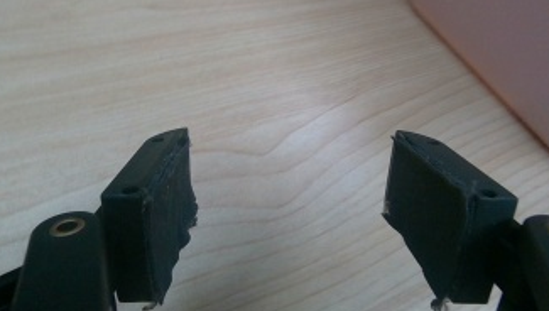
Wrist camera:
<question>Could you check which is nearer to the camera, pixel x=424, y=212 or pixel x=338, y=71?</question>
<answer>pixel x=424, y=212</answer>
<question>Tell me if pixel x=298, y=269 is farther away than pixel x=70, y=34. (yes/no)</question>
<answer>no</answer>
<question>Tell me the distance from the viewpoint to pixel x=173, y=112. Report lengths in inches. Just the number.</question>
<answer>6.6</answer>
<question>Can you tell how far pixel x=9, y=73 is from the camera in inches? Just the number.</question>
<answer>6.5</answer>
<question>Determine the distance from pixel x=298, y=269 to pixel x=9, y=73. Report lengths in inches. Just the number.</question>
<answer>6.2</answer>
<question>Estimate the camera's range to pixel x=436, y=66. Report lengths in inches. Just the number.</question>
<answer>8.2</answer>
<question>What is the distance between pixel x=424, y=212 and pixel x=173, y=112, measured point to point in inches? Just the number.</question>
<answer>4.6</answer>
